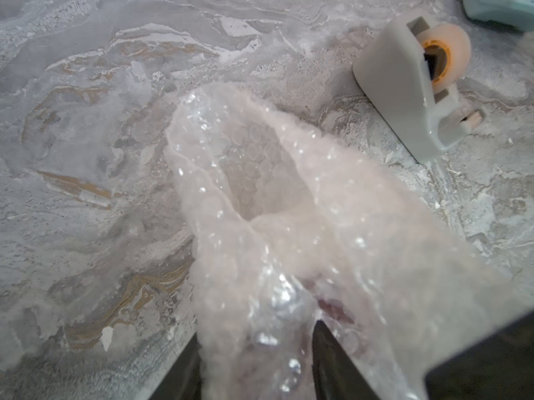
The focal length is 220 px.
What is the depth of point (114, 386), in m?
0.14
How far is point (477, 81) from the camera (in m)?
0.26
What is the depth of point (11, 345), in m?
0.13
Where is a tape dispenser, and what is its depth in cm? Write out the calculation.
Location: (405, 90)
Endpoints: (386, 25), (468, 134)
Size in pixels = √((468 − 386)² + (134 − 25)²) = 136 px
True size ≈ 10.7 cm
Depth = focal length × true size ÷ size in pixels = 220 × 10.7 ÷ 136 = 17.3 cm
